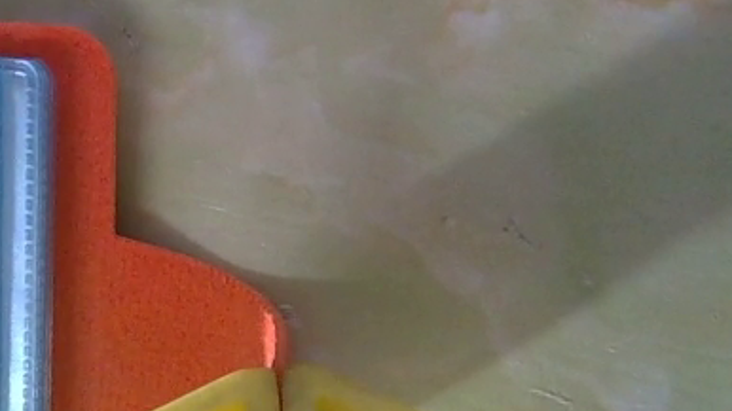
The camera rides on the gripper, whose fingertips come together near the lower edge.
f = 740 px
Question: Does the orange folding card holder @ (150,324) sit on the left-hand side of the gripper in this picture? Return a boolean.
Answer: True

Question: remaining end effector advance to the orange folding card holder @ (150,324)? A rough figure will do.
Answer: 2 cm

